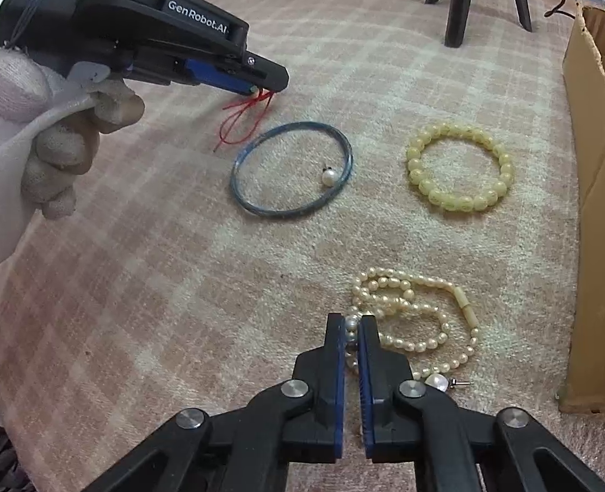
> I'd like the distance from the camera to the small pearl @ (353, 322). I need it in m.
0.121 meters
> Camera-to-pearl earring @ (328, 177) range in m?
0.169 meters
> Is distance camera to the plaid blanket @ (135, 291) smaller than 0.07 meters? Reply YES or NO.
NO
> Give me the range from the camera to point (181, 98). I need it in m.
0.256 meters
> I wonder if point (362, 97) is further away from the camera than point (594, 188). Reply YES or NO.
YES
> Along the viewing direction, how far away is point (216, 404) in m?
0.131 meters
